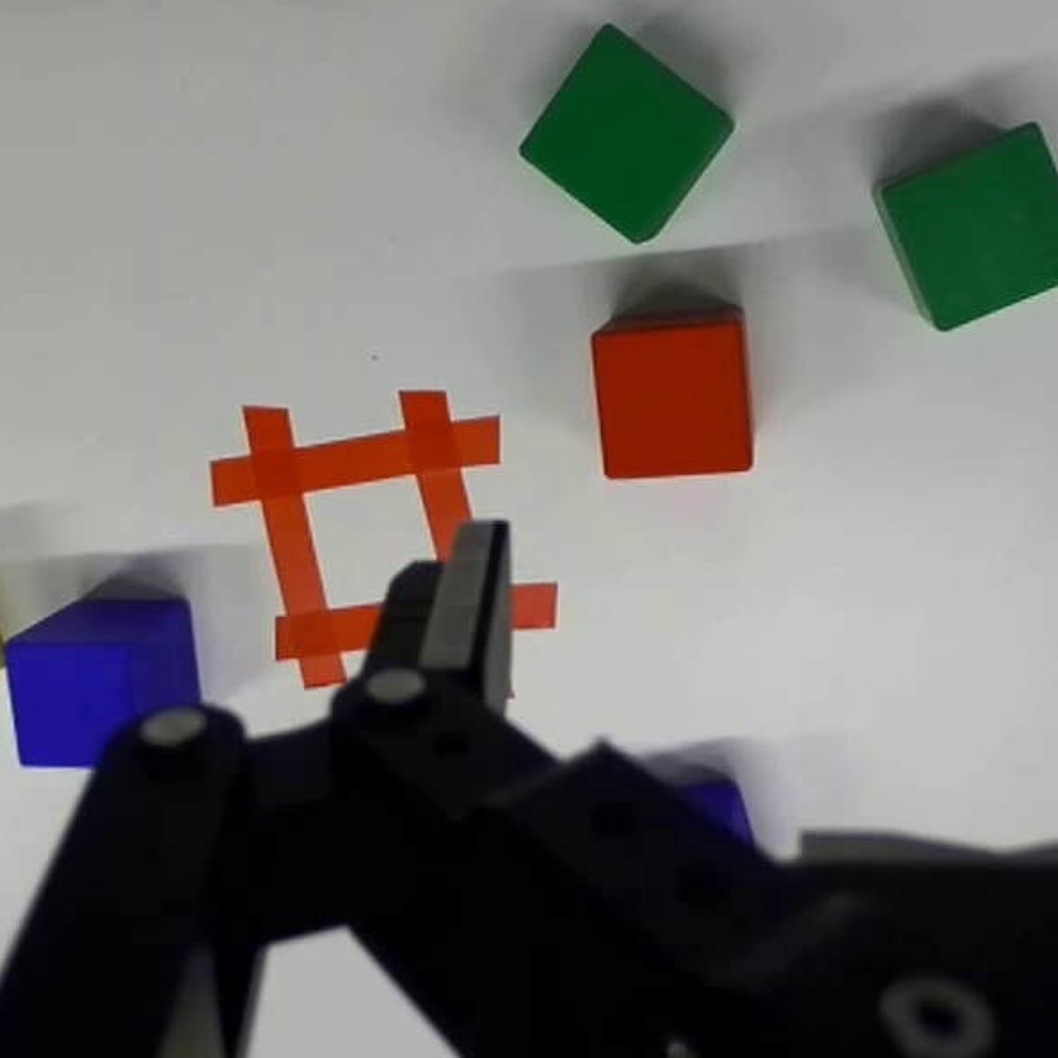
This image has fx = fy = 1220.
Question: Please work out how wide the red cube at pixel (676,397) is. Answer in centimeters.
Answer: 5.0cm

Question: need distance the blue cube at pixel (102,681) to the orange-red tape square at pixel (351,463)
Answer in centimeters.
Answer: 12.0cm

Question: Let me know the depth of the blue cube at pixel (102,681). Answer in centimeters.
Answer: 44.7cm

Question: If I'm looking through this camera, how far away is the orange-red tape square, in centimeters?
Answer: 47.0cm

